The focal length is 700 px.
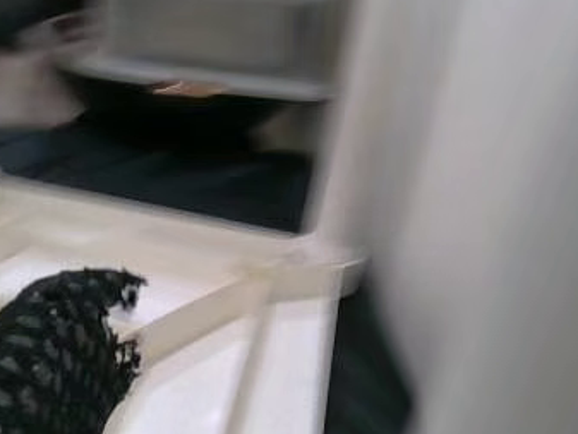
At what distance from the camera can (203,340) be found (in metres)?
0.444

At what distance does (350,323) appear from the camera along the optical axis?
19.86 inches

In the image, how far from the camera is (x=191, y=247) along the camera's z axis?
20.63 inches

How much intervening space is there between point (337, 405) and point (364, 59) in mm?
231

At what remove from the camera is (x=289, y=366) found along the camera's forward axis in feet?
1.406

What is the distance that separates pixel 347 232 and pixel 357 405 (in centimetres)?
15.0

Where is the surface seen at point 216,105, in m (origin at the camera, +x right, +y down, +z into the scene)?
(-0.086, -0.134, 0.842)

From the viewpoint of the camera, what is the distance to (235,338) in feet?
1.465

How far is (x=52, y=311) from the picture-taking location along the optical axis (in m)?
0.081

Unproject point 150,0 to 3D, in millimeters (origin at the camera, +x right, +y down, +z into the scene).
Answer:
(-155, -242, 782)

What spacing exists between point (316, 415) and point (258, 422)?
0.132ft

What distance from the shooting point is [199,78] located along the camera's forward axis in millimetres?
786

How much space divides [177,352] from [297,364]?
76 millimetres

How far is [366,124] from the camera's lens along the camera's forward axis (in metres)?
0.499

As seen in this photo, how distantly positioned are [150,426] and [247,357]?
0.267 feet

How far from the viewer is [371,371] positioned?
46.4cm

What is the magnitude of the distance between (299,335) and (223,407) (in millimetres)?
86

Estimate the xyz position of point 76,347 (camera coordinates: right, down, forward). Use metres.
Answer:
(-0.024, 0.015, 0.078)
